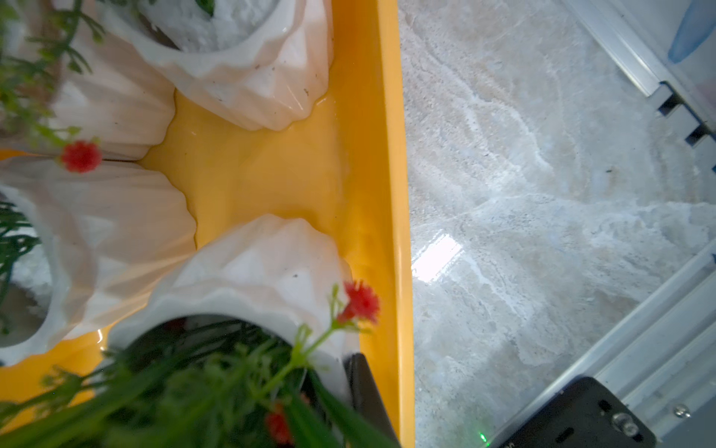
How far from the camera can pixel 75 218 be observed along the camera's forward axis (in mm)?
130

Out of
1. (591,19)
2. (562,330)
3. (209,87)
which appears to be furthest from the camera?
(562,330)

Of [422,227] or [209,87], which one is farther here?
[422,227]

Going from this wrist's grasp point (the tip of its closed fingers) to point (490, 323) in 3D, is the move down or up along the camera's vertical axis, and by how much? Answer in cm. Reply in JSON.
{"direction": "down", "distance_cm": 2.6}

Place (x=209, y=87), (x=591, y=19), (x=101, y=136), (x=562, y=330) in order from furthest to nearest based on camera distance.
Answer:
(x=562, y=330), (x=591, y=19), (x=101, y=136), (x=209, y=87)

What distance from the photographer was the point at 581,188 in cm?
18.9

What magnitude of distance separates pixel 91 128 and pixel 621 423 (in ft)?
1.369

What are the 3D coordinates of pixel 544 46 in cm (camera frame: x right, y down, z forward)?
(14.1, -11.7, 17.7)

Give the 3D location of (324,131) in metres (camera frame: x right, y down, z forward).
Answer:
(-0.016, -0.064, 0.188)

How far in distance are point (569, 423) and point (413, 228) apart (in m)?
0.200

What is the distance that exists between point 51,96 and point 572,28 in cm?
30.9

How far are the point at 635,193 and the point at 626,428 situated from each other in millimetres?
173

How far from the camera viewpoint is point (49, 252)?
11.9cm

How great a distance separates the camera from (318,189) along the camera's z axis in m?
0.195

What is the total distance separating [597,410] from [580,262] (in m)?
0.115

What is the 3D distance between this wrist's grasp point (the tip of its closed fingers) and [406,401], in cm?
7.6

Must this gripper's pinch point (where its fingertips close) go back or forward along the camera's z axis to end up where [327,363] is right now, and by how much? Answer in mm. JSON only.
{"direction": "back", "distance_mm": 20}

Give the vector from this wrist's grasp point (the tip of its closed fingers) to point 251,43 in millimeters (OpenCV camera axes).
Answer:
(-37, -116, 2)

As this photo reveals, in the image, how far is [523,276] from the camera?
20.0cm

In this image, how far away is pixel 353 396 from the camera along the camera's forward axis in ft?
0.240

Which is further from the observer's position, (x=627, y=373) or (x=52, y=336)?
(x=627, y=373)

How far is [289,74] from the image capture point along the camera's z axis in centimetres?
12.1

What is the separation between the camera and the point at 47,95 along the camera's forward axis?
4.55 inches

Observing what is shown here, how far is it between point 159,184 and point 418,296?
213mm

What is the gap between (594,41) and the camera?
0.176 meters

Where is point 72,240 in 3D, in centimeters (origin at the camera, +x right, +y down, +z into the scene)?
(-13.7, 0.7, 12.6)

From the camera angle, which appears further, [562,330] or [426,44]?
[562,330]
